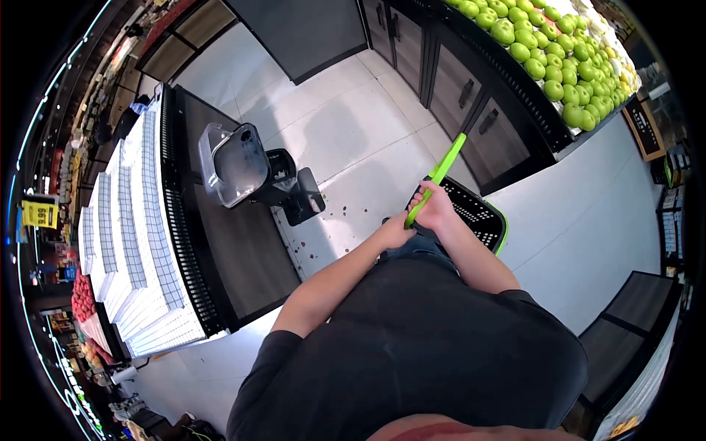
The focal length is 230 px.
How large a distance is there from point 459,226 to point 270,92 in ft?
6.666

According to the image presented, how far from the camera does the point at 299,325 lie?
1.058 ft

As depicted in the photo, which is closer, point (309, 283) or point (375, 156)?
point (309, 283)

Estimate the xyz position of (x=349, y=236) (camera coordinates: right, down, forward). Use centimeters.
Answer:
(-3.9, 5.3, 154.3)

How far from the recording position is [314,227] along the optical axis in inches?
62.84

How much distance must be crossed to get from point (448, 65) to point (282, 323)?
120.4 cm

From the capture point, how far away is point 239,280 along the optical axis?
97.4 centimetres

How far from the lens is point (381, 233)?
53.7cm

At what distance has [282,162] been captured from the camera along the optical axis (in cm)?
110.9

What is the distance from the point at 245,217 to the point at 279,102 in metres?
1.126

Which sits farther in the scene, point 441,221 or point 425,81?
point 425,81

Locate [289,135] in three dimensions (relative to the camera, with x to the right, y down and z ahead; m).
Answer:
(-0.540, -0.775, 1.709)

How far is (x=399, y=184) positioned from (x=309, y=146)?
75.5cm

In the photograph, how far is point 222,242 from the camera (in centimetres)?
98.8

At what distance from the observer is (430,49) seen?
2.773 ft

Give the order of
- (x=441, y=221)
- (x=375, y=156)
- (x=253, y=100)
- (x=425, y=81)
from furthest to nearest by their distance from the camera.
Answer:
1. (x=253, y=100)
2. (x=375, y=156)
3. (x=425, y=81)
4. (x=441, y=221)

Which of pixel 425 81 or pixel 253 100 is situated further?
pixel 253 100

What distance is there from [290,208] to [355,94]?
103.5cm

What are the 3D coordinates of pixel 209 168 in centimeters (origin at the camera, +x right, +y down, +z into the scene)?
(-55.1, -22.5, 70.1)

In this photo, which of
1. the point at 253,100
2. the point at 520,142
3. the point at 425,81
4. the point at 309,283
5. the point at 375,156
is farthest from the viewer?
the point at 253,100

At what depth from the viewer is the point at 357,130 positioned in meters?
1.564

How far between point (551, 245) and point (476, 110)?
1.887 metres

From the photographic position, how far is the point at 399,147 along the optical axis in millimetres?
1504
